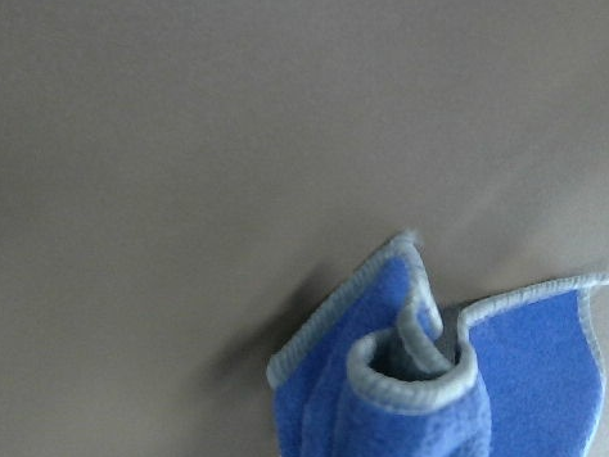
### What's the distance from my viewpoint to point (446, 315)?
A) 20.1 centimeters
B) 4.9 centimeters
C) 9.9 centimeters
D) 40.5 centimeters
A

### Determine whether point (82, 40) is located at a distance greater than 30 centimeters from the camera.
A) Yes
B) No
B

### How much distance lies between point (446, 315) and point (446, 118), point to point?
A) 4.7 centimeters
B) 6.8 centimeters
B

